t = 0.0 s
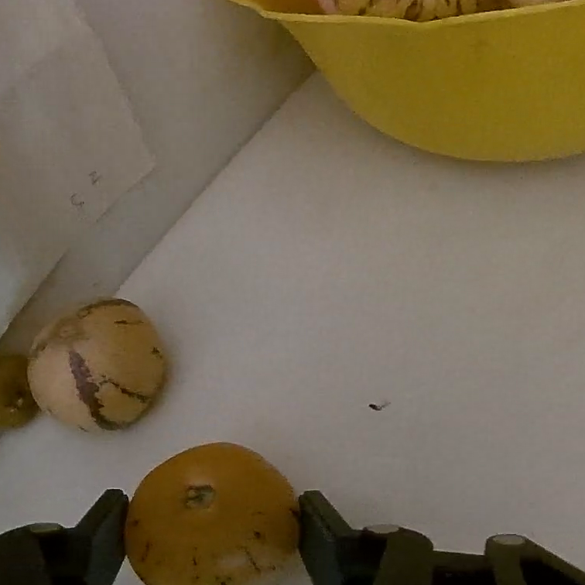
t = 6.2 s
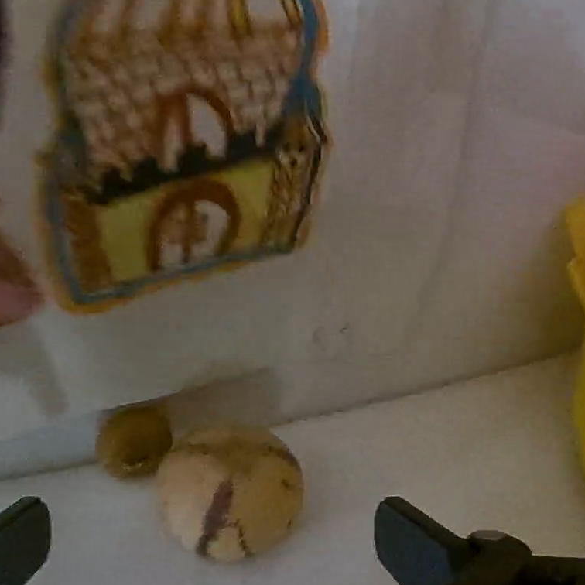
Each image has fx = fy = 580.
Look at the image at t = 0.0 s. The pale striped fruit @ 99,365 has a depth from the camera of 18.5 centimeters.
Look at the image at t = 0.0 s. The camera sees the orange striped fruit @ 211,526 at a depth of 12.4 centimeters.
